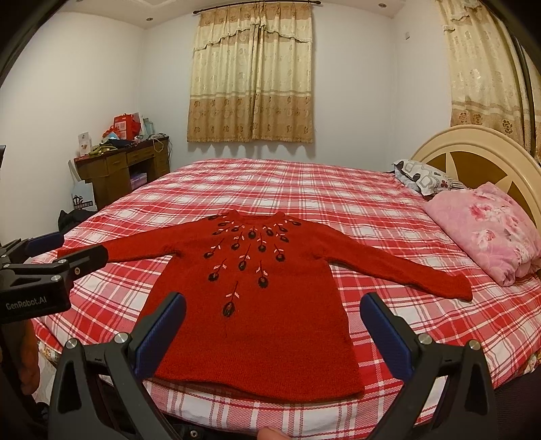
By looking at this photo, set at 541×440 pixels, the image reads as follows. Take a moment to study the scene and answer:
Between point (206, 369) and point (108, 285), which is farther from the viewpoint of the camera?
point (108, 285)

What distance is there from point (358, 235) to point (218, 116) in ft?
7.29

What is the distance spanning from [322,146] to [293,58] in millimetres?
1101

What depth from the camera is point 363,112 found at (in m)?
1.90

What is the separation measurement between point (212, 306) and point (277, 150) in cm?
223.5

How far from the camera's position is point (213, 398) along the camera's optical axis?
20.2 cm

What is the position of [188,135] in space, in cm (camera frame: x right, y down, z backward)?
(-104.7, -121.4, -222.7)

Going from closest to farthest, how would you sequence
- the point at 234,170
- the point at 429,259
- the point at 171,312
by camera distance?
the point at 171,312
the point at 429,259
the point at 234,170

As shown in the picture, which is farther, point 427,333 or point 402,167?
point 402,167

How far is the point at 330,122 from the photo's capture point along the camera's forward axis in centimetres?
203.4

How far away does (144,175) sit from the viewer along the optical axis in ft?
6.61

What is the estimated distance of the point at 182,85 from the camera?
76.97 inches

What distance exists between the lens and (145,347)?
0.07 meters

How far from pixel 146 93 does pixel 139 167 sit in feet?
3.79

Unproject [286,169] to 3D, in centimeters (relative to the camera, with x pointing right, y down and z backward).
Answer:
(9.2, -40.2, -127.3)

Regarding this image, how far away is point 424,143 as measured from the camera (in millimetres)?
1299

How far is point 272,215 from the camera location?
63.6cm

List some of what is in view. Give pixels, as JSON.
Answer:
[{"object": "pink pillow", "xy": [487, 227]}, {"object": "headboard", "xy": [473, 149]}]
